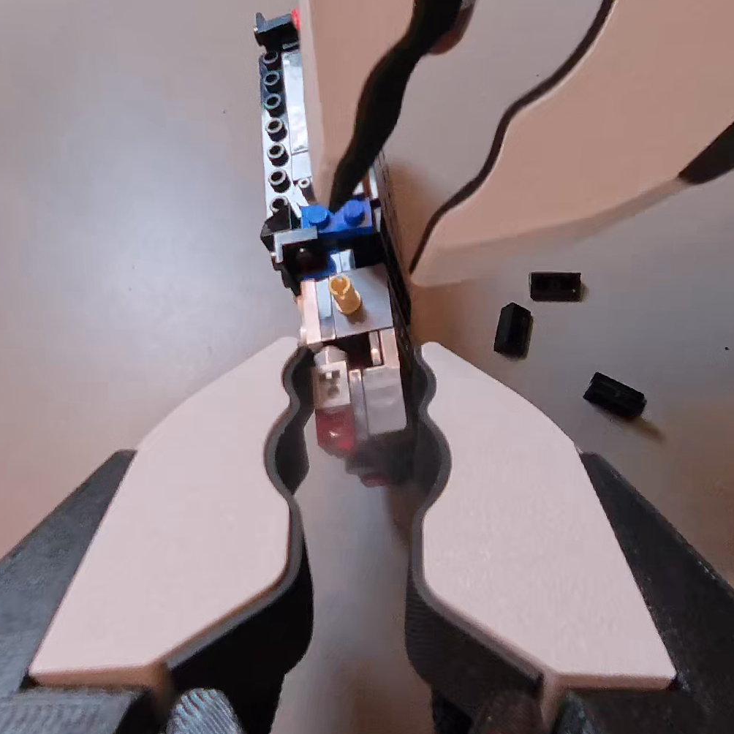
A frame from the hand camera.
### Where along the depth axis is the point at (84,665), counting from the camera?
61 mm.

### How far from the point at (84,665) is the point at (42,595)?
12 mm.

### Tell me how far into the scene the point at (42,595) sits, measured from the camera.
68 mm.

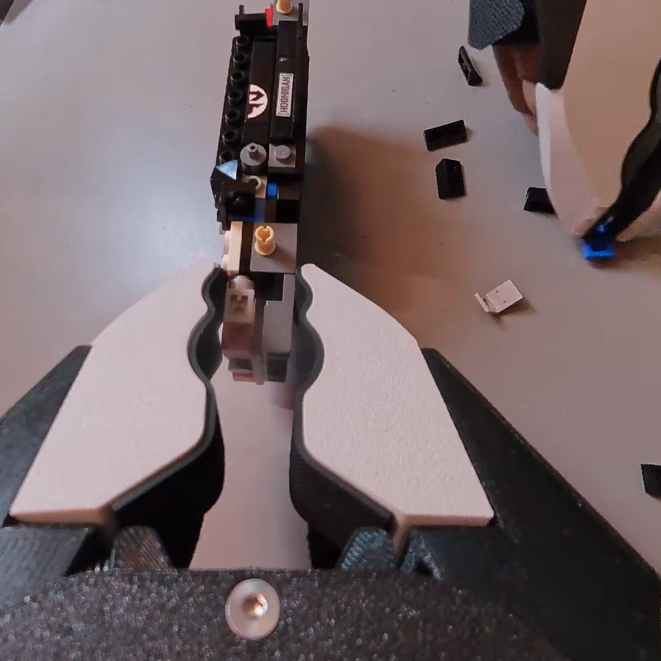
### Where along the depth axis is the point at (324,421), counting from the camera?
79 mm.

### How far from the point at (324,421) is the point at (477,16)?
149 mm.

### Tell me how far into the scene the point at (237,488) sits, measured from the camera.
168 mm.

